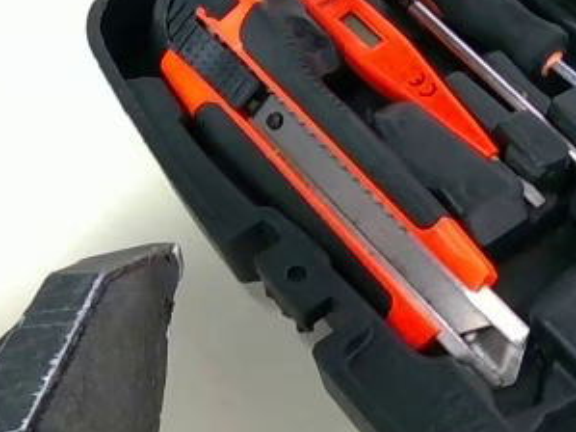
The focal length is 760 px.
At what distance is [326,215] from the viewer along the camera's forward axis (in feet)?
0.637

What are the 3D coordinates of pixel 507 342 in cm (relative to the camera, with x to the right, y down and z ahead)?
(5.2, 3.0, 17.4)

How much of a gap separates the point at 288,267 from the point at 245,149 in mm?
41

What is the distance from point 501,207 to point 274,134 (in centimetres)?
6.4

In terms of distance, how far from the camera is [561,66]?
0.222 metres

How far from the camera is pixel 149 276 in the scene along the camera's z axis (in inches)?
3.65

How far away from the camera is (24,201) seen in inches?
8.91

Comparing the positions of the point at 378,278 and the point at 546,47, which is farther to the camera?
the point at 546,47

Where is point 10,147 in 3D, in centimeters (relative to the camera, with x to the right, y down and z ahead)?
(-8.2, -2.0, 23.9)

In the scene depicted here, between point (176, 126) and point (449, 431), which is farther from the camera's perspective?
point (176, 126)

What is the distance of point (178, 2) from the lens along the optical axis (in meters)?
0.236

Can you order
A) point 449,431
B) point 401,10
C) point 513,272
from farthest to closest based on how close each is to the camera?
point 401,10
point 513,272
point 449,431

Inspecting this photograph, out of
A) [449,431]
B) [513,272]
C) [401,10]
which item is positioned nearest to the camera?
[449,431]

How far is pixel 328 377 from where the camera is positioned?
16.7cm

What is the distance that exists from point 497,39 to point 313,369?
11.7cm

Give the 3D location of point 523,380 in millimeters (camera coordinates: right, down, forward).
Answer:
(54, 38, 170)

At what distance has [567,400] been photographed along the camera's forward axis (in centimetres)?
16.5

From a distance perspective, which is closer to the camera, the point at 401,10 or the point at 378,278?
the point at 378,278

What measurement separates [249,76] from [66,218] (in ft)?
0.213

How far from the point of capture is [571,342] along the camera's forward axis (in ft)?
0.559

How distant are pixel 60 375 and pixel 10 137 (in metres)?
0.190

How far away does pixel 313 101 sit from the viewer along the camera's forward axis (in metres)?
0.211
